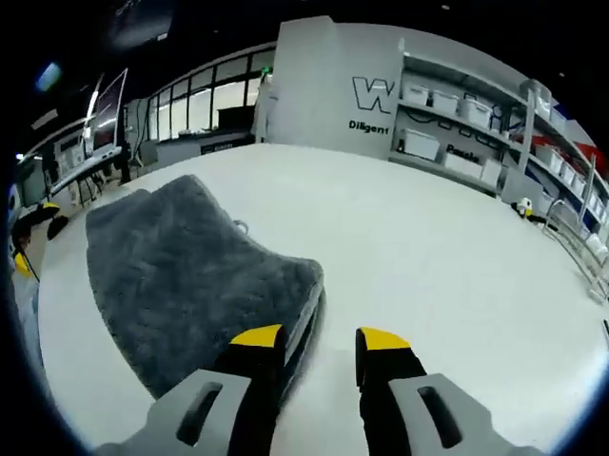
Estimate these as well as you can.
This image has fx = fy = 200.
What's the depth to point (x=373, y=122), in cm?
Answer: 214.8
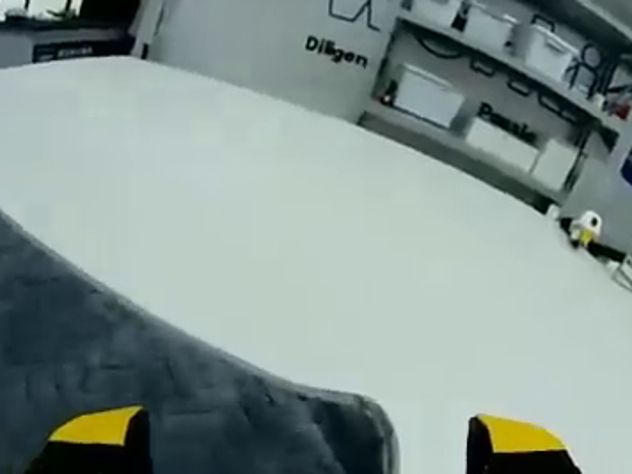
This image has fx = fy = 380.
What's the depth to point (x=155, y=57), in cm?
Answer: 248.9
